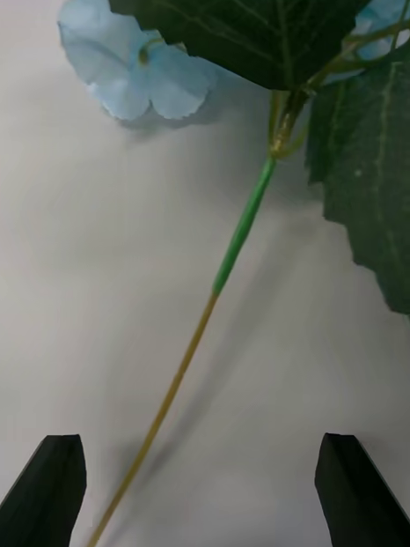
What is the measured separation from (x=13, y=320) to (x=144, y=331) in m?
0.055

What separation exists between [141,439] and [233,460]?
3.4cm

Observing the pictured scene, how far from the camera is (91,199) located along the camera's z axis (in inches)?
5.75

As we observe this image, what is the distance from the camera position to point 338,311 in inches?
5.08

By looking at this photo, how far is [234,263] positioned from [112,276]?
4.9 centimetres

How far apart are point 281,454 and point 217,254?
0.076m

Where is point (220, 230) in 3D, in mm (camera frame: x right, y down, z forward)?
(6, -17, 139)

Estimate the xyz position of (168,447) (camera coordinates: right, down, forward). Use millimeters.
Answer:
(-13, 64, 125)

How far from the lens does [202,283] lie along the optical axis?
0.135 m

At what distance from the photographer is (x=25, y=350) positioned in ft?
0.446

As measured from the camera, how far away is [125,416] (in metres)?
0.128

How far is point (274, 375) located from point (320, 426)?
24 mm

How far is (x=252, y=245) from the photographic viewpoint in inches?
5.38

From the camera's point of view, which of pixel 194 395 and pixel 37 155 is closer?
pixel 194 395

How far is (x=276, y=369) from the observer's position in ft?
0.417

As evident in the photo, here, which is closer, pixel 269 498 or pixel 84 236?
pixel 269 498

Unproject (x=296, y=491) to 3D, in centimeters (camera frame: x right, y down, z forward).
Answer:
(3.2, 7.6, 11.9)

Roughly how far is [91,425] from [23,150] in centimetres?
12.2

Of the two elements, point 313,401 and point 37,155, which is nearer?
point 313,401

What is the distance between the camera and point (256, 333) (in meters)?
0.130

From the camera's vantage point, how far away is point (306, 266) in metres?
0.133
